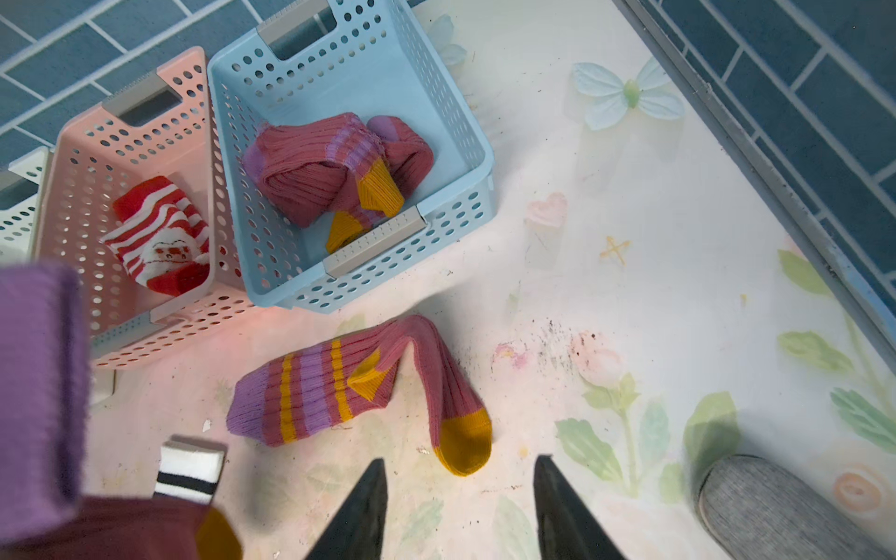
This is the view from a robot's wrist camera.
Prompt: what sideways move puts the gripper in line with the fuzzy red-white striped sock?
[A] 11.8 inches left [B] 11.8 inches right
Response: [A]

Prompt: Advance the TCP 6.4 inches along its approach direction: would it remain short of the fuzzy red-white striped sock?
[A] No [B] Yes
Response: [B]

